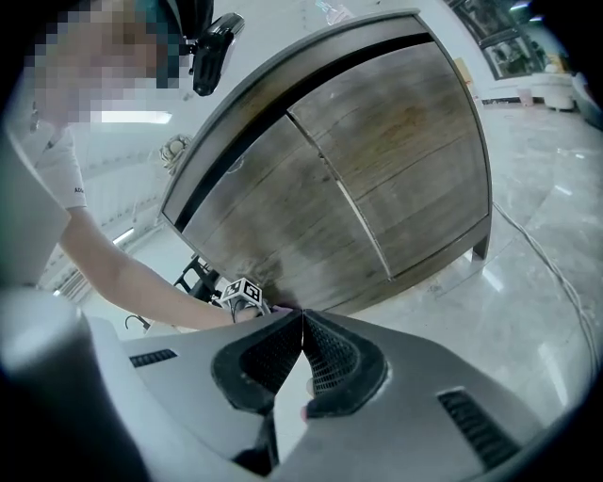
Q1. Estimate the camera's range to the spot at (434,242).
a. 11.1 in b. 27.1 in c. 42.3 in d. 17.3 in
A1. a. 11.1 in

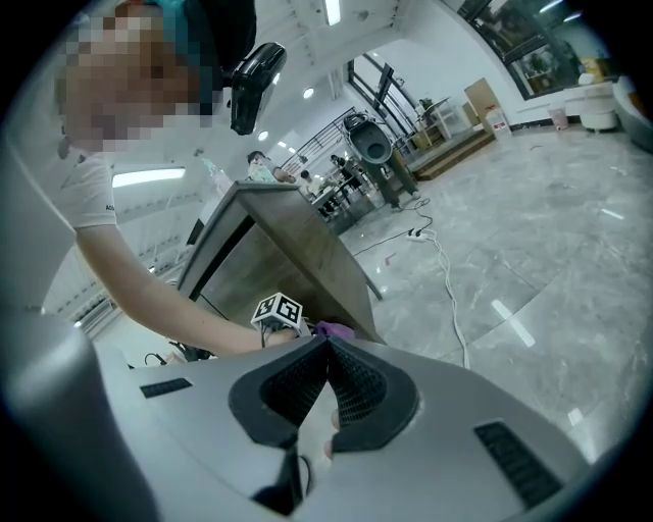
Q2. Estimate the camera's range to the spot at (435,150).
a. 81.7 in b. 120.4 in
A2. a. 81.7 in

